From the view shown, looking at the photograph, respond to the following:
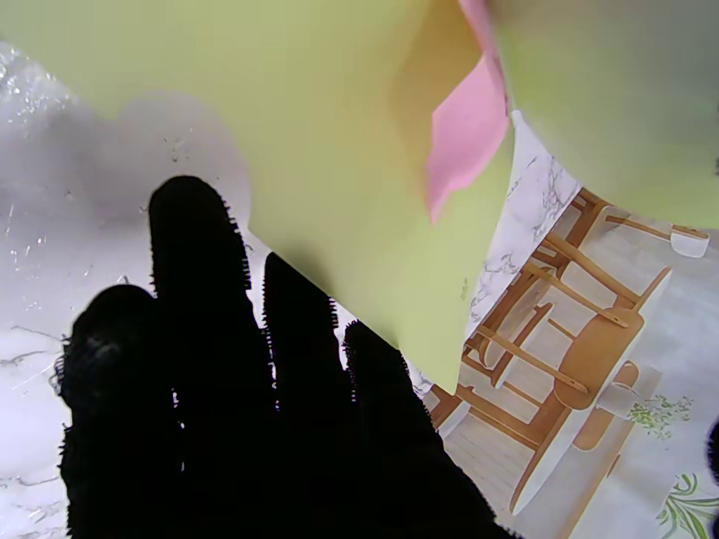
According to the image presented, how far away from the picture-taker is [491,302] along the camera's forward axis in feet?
1.61

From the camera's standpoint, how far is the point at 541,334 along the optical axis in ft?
1.98

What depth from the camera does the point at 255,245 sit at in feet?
0.73

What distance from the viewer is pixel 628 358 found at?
565mm

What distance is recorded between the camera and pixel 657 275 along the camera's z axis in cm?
60.5

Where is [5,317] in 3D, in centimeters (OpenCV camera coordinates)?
(-13.7, 1.9, 15.3)

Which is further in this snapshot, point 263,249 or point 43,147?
point 263,249

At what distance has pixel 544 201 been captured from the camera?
48.3cm

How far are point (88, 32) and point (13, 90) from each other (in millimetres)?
32

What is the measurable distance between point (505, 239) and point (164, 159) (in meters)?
0.36

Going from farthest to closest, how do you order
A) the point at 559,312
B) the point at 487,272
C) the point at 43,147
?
the point at 559,312, the point at 487,272, the point at 43,147

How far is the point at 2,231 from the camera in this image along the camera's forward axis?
5.63 inches

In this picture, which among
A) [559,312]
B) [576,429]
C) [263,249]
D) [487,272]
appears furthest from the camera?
[559,312]

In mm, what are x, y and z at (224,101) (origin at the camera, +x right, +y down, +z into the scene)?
(-60, -75, 181)

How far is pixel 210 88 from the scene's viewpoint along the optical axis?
0.17m

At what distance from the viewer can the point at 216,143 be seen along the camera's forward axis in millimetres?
186

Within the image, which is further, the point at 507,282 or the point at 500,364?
the point at 500,364

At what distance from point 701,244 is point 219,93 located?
0.71 m

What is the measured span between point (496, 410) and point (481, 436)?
0.136 feet

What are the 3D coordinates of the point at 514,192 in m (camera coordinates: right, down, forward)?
(0.155, -0.078, 0.416)

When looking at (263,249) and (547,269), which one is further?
(547,269)

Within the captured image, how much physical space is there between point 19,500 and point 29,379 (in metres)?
0.07

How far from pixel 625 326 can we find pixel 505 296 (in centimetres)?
16.2
